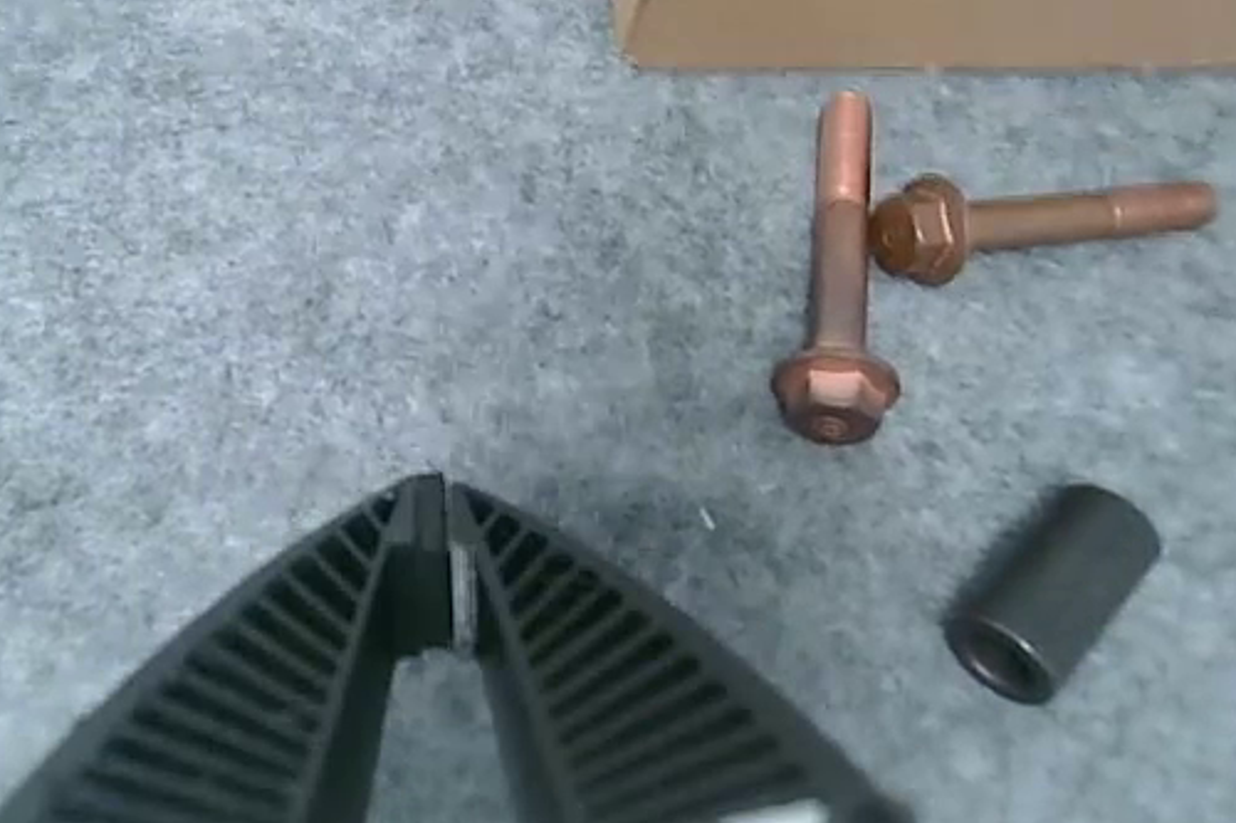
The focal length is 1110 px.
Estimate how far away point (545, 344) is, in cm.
19.7
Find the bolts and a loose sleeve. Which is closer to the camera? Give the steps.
Bolts: at (834, 278), depth ≈ 20.1 cm
Loose sleeve: at (1056, 591), depth ≈ 17.3 cm
Depths: 17.3 < 20.1
Answer: loose sleeve
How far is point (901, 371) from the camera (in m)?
0.205
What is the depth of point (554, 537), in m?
0.118
